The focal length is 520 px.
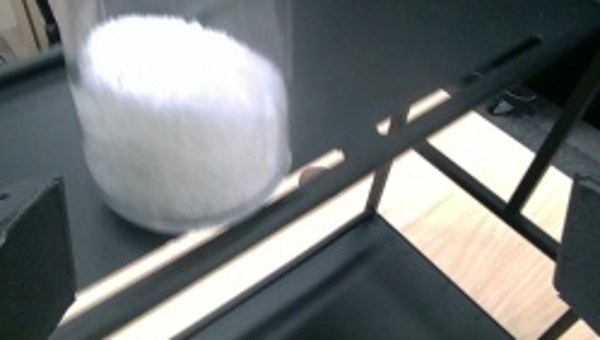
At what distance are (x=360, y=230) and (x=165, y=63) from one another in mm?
394

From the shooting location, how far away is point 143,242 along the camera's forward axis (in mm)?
192

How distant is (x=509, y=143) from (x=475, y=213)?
0.130 m

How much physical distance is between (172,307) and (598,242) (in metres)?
0.416

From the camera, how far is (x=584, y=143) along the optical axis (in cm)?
169.6

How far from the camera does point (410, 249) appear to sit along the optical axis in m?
0.523

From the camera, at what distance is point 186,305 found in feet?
1.508

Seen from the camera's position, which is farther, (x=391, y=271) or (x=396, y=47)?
(x=391, y=271)

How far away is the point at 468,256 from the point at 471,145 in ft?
0.539

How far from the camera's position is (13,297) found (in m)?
0.076

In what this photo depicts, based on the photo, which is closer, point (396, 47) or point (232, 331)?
point (396, 47)

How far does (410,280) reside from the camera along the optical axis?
499mm

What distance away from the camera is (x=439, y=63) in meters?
0.270

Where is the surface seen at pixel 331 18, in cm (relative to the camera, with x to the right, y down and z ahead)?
(1.7, -8.5, 29.2)

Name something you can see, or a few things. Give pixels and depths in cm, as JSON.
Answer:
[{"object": "white powder jar", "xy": [179, 119], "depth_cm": 17.3}, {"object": "shelf", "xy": [427, 3], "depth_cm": 31.0}]

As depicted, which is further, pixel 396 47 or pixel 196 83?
pixel 396 47

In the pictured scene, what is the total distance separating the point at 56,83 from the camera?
24.6 cm

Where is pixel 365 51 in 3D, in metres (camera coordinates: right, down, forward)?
(0.033, -0.061, 0.272)
